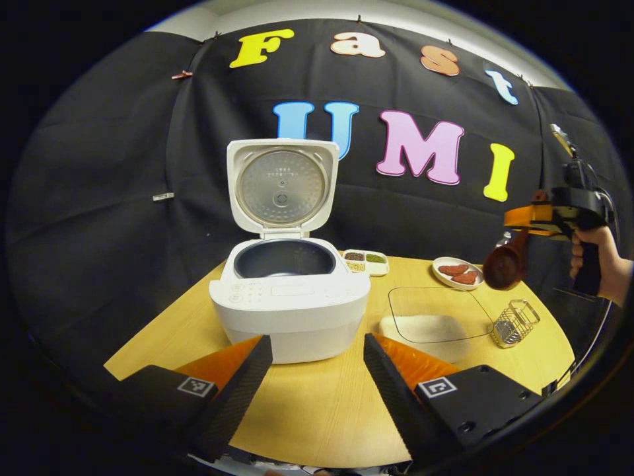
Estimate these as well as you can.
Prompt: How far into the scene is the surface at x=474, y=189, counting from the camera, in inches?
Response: ~25.7 in.

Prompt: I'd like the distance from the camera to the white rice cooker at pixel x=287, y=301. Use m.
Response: ~0.239 m.

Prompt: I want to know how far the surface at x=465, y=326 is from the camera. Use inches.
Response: ~15.2 in.

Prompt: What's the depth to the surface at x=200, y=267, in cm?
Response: ~92.5 cm.

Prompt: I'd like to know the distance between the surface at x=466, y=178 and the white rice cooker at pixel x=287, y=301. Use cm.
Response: ~82.4 cm.

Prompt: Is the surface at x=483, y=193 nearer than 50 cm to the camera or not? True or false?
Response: False.

